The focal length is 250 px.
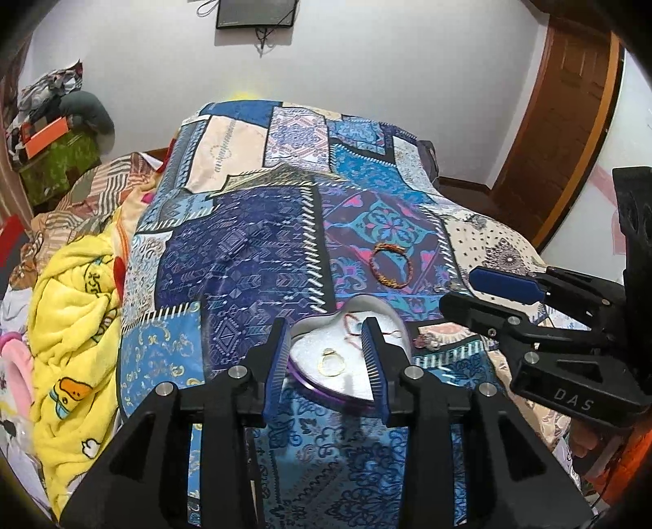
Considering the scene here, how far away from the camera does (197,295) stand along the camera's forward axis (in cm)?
23.1

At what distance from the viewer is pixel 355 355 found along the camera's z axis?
180mm

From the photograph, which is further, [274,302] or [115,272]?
[115,272]

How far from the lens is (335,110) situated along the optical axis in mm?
1309

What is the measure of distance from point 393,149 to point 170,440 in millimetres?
842

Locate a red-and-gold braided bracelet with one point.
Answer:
[390, 265]

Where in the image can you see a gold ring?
[331,362]

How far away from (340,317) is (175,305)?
17.8cm

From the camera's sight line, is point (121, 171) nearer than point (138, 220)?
No

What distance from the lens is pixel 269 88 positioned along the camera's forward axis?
1122mm

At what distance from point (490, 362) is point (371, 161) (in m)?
0.614

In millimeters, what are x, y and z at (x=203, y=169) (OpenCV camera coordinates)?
(-260, -195, 457)

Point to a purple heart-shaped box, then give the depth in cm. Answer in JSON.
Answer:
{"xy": [326, 393], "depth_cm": 15.2}

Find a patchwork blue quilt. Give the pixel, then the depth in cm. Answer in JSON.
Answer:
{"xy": [253, 244], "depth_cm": 27.0}

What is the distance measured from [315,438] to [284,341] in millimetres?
107

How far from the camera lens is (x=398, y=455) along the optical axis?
0.468 feet

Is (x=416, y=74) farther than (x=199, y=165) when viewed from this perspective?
Yes

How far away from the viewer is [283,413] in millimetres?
166

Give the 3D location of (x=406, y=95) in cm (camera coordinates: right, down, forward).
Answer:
(50.3, -106.3, 127.6)

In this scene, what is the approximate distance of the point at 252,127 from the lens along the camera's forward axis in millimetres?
590

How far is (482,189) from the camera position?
77.49 inches

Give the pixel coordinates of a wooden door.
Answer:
(571, 122)

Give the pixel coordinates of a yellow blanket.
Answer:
(73, 326)
